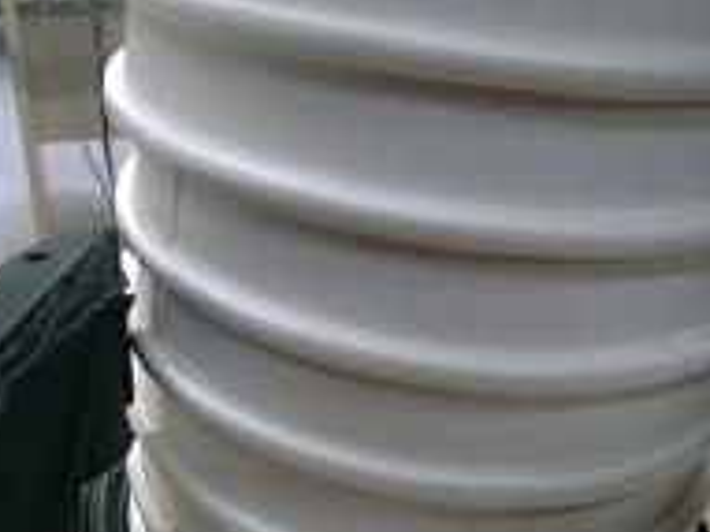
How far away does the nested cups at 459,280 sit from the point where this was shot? Close to 63mm.
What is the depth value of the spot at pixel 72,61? About 1481mm from the camera.
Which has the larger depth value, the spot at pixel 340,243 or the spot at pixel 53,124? The spot at pixel 53,124 is more distant.
